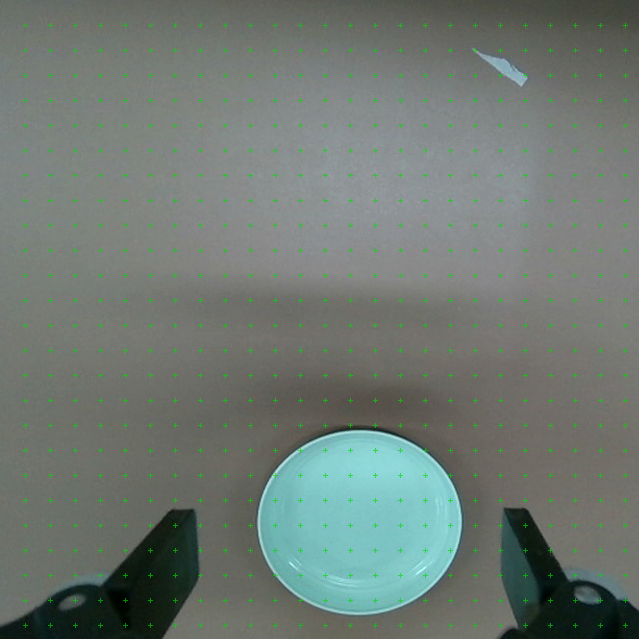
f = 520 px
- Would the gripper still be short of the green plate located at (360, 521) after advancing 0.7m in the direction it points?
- No.
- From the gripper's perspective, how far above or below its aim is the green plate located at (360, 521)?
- The green plate located at (360, 521) is 0.166m down.
